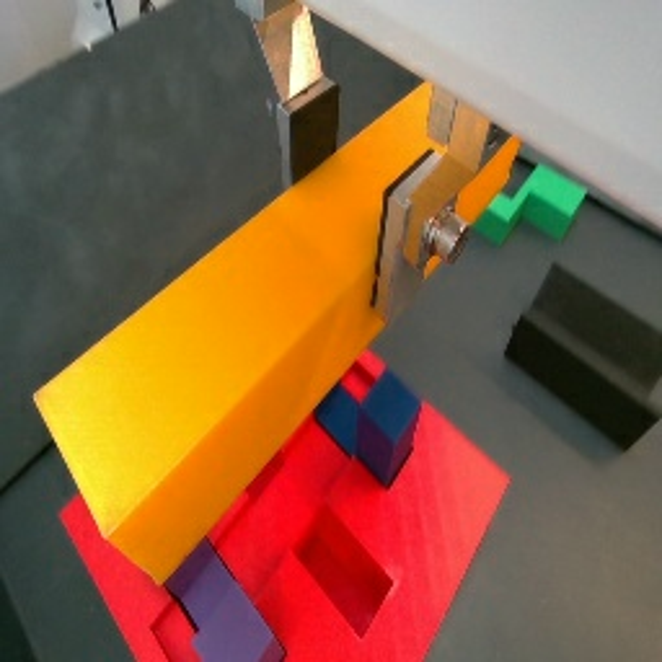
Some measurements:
3D distance between the point at [399, 616] and the point at [352, 425] (cm):
10.8
3D distance between the point at [427, 435] and the point at [309, 469] (cm):
9.3
3D distance between the point at [554, 603] and the point at [580, 391] (cm):
13.9
